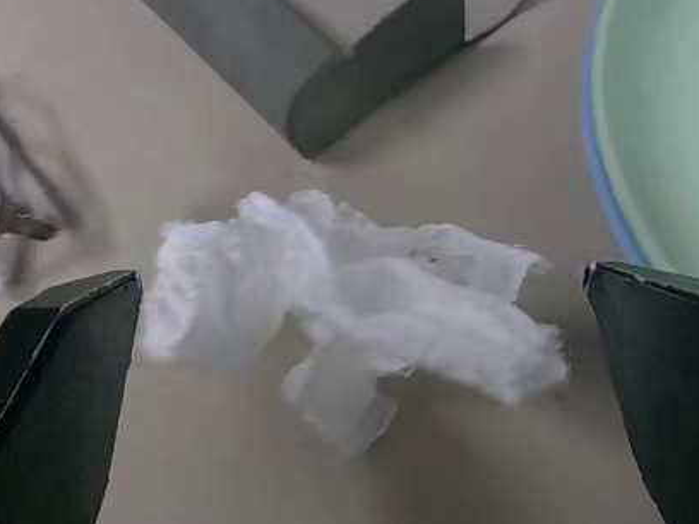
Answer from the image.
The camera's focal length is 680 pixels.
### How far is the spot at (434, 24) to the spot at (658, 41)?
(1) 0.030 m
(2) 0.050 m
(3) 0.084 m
2

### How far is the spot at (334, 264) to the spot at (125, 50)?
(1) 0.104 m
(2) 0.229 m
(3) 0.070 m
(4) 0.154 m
1

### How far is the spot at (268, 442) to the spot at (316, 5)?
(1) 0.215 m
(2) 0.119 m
2

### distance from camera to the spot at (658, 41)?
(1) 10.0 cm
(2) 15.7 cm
2

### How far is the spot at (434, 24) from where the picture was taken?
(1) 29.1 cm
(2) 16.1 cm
2

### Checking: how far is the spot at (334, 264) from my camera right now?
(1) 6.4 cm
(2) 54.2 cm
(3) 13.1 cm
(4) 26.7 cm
3

